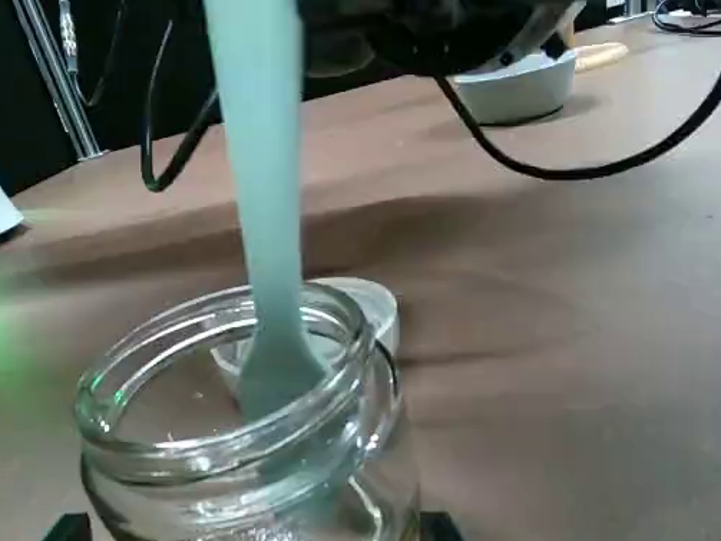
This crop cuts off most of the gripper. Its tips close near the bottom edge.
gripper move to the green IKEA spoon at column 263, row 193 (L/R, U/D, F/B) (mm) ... right: 2, up: 88 and back: 16
